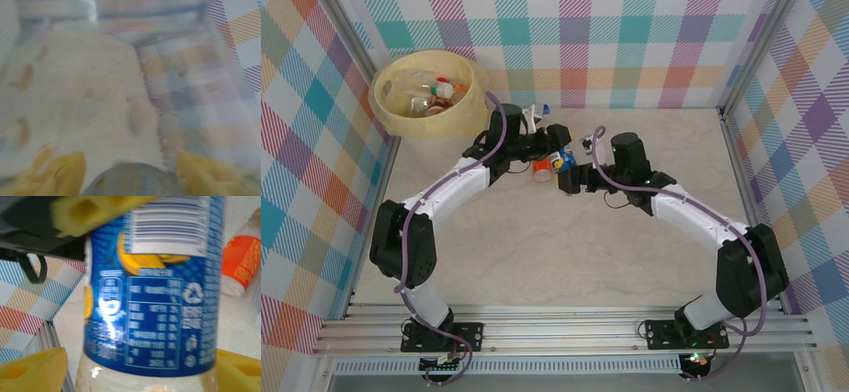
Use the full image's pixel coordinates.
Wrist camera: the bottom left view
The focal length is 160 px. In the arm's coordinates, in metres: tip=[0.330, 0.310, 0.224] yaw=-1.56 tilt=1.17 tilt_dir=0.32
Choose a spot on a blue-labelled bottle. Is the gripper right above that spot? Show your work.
Blue-labelled bottle: at (155, 298)
Spot straight below the gripper: (131, 354)
Gap right in the image ≈ 0.038 m
Gap up in the image ≈ 0.004 m
Image right, in the arm's axes = (cos(yaw), sin(yaw)) = (cos(-1.56), sin(-1.56)) = (0.011, -1.000)
Image up, in the arm's axes = (-sin(yaw), cos(yaw)) = (1.000, 0.011)
Move = gap right × image right + gap up × image up = 0.038 × (0.011, -1.000) + 0.004 × (1.000, 0.011) = (0.004, -0.038) m
New position = tip + move = (0.330, 0.310) + (0.004, -0.038) = (0.334, 0.272) m
Distance to move = √(0.004² + (-0.038)²) = 0.038 m
Lined up (within 0.02 m)? 0.038 ≥ 0.02, so no
